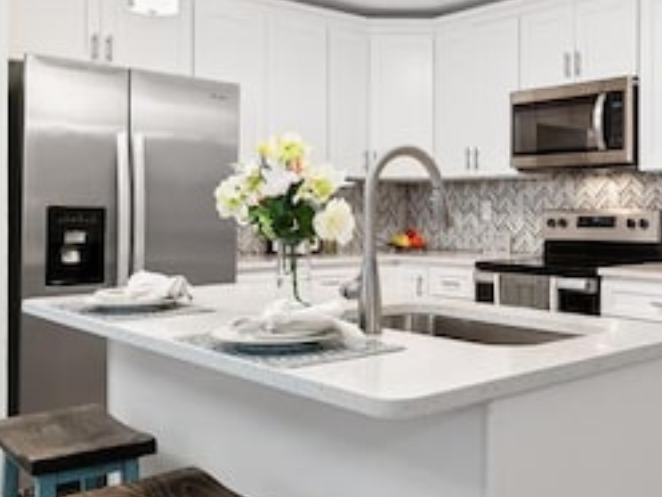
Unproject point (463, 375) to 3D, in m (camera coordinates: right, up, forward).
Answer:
(0.23, -0.21, 1.37)

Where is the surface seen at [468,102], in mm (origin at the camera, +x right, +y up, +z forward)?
(841, 879, 4873)

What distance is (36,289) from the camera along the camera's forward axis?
352 centimetres

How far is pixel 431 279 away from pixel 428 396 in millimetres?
3654

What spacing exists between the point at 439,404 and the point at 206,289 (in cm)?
167

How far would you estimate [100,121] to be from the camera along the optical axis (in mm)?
3636

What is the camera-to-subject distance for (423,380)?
4.42 ft

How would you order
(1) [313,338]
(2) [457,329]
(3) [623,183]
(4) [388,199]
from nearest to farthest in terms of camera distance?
(1) [313,338], (2) [457,329], (3) [623,183], (4) [388,199]

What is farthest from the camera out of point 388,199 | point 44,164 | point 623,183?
point 388,199

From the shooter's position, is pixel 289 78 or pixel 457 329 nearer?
pixel 457 329

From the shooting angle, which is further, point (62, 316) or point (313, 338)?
point (62, 316)

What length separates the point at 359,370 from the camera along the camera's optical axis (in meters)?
1.45

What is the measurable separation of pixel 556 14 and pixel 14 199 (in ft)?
9.16

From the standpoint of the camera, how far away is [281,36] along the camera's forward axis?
478 cm

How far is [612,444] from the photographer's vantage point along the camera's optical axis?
163 centimetres

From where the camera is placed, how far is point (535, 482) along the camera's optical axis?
149cm

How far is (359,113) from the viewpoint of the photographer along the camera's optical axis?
5.16 metres

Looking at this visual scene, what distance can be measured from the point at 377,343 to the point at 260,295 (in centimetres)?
96

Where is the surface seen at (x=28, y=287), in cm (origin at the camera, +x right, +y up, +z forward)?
(-117, -14, 350)

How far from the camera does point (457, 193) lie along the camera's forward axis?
216 inches

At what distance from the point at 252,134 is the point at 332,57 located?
2.43 feet

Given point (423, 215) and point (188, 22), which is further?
point (423, 215)

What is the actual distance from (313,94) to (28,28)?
1.62 m
